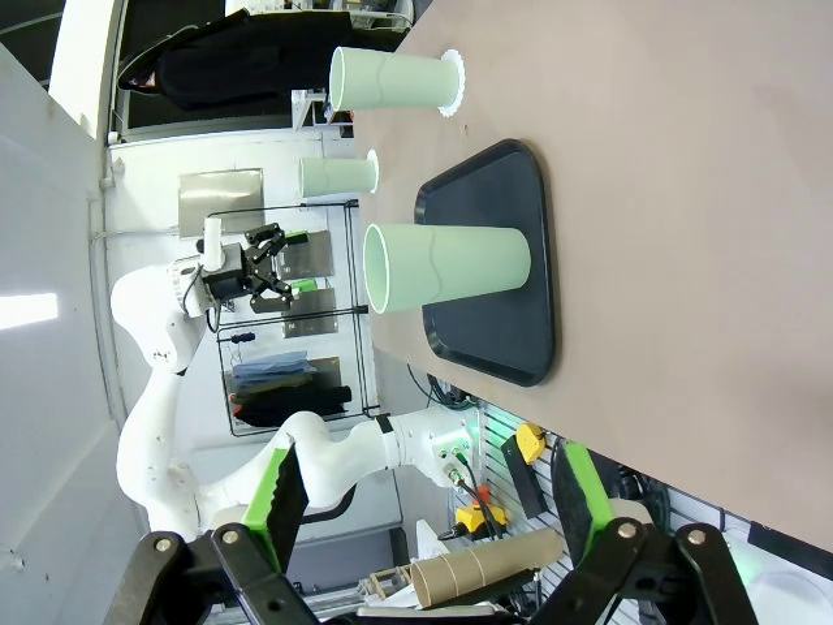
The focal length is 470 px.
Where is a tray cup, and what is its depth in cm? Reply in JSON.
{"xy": [443, 268], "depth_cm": 43.7}
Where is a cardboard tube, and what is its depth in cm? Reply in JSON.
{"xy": [490, 561], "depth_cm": 66.8}
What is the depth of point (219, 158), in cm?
381.1
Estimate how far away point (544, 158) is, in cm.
43.1
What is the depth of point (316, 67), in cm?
217.6
